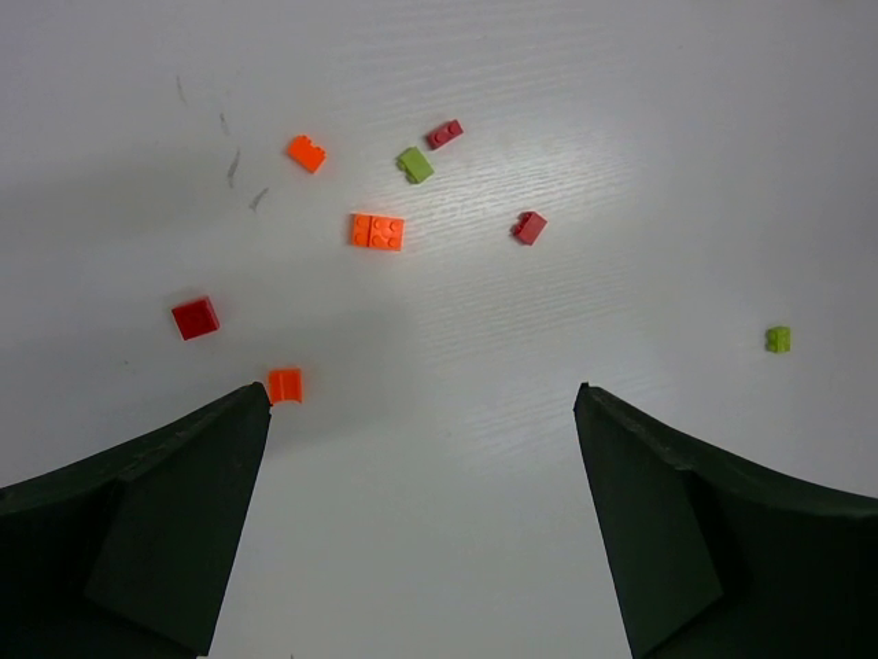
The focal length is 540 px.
Measured from the gripper's fingertips, the farther of the orange double brick at <375, 231> and the red square brick at <195, 317> is the red square brick.
The way the red square brick at <195, 317> must go, vertically in the frame, to land at the green brick at <416, 165> is up.
The red square brick at <195, 317>, compared to the green brick at <416, 165>, appears on the left side in the image.
